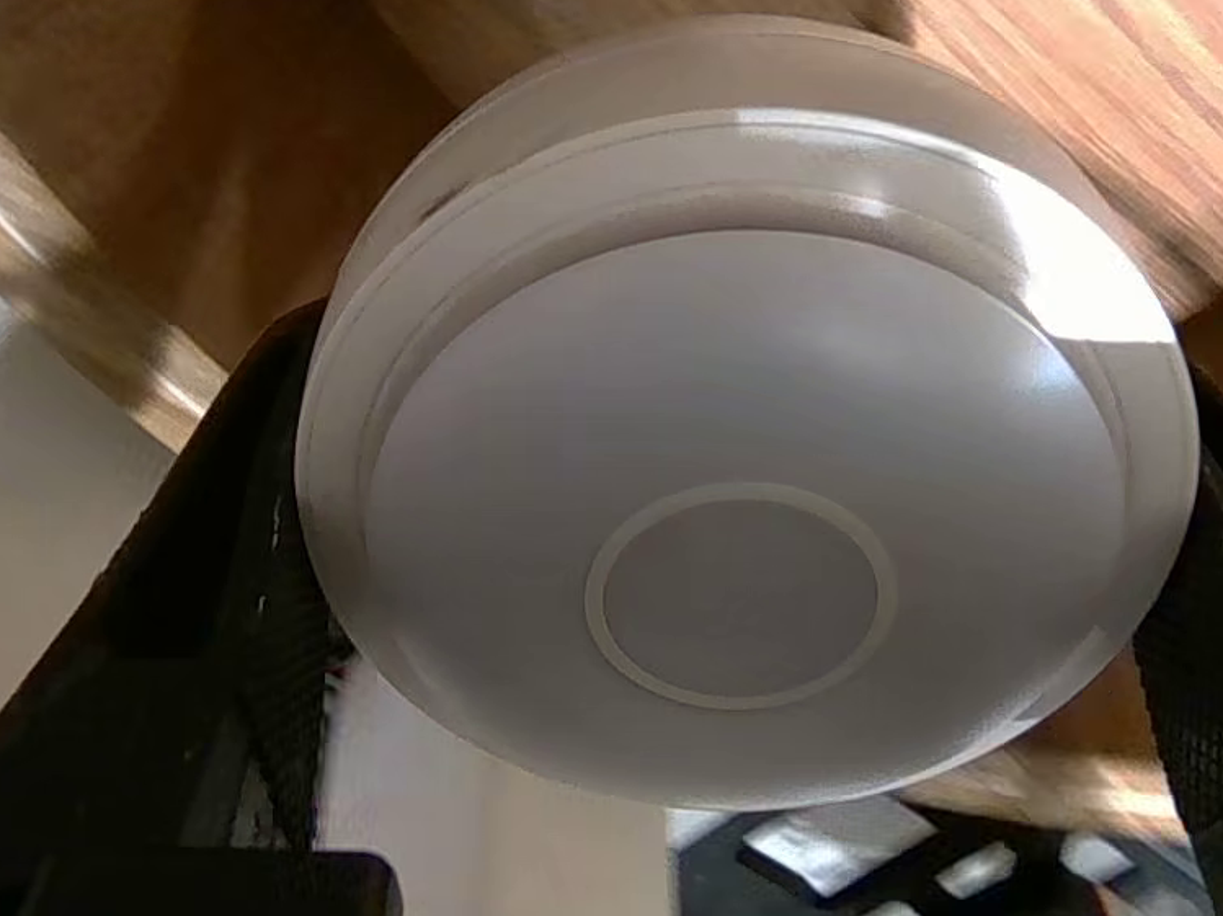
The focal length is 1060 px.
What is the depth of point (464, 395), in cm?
8.0
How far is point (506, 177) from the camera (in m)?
0.08
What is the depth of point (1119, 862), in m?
0.39
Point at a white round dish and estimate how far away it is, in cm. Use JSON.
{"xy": [750, 430], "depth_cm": 7.9}
